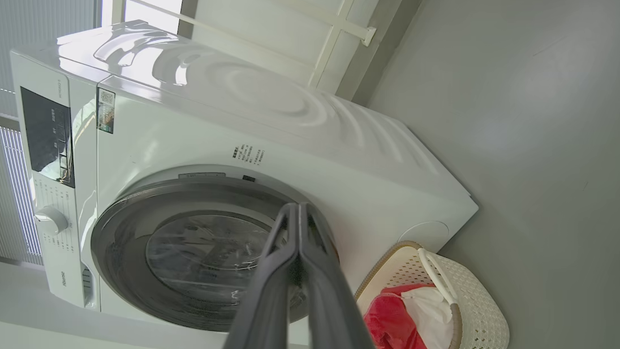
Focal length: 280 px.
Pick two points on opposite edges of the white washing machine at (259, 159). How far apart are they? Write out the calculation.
True size: about 82.6 cm
Opposite edges: (34, 208), (407, 128)
Size in the image = sqrt((407 - 34)^2 + (208 - 128)^2) = 381 px
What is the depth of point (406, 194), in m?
0.474
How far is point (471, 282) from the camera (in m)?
0.421
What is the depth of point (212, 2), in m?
1.049
